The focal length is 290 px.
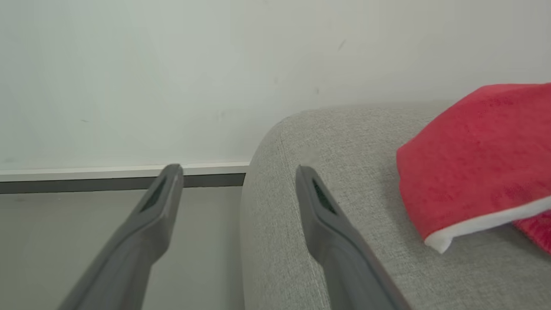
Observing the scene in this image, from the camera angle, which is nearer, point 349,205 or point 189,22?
point 349,205

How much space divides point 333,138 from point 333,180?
0.193ft

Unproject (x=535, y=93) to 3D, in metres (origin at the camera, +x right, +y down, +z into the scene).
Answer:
(0.146, -0.035, 0.172)

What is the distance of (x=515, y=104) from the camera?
0.17 meters

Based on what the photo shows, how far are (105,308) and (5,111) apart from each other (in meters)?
0.68

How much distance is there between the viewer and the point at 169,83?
535 millimetres

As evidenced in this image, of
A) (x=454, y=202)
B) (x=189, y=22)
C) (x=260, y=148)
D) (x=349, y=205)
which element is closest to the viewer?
(x=454, y=202)

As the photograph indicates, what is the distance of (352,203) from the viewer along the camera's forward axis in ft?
0.75

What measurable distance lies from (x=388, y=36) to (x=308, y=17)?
0.16 meters

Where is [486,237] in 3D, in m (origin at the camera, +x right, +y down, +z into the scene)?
(0.132, 0.052, 0.191)

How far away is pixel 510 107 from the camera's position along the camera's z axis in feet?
0.57

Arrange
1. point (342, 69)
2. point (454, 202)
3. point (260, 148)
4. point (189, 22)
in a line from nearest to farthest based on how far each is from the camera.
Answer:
point (454, 202) < point (260, 148) < point (189, 22) < point (342, 69)

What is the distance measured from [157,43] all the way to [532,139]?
0.51 meters

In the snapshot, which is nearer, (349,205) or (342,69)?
(349,205)

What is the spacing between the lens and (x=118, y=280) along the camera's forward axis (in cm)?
6.2

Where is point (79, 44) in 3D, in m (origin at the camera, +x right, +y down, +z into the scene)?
(-0.343, -0.195, 0.464)

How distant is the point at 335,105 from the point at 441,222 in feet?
1.57

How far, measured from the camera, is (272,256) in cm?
24.1

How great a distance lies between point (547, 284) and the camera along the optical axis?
0.542 ft

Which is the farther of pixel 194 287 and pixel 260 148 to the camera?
pixel 194 287

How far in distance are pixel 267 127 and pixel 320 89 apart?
0.447 ft

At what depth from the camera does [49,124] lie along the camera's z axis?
539mm

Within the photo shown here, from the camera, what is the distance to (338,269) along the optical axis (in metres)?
0.07
